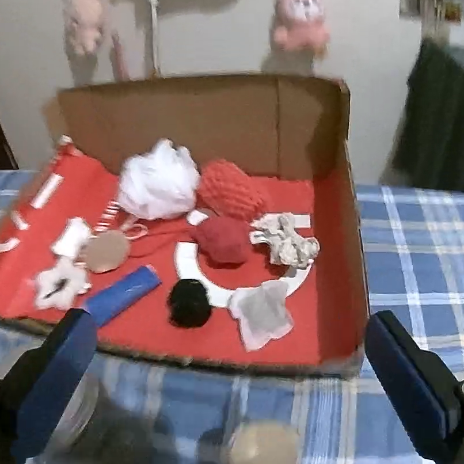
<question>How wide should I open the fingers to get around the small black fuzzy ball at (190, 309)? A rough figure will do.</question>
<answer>The small black fuzzy ball at (190, 309) is approximately 3 cm in width.</answer>
